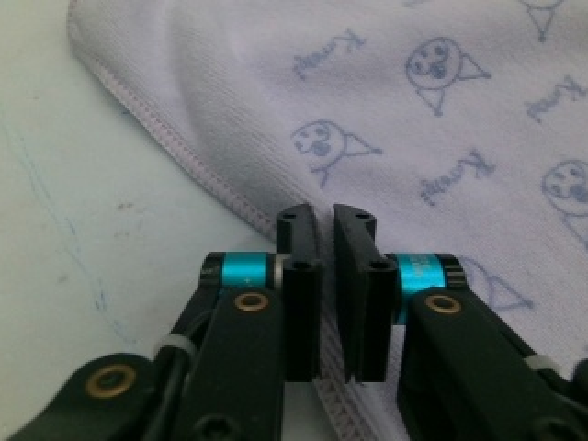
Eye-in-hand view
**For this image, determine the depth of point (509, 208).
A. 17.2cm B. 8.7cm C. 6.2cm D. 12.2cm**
D

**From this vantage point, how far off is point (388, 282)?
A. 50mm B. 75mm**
B

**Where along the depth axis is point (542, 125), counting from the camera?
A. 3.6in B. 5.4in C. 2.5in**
B

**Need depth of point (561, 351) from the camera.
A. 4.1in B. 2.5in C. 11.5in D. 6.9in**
A

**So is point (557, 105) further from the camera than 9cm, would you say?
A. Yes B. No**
A

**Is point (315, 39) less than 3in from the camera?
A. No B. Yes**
A

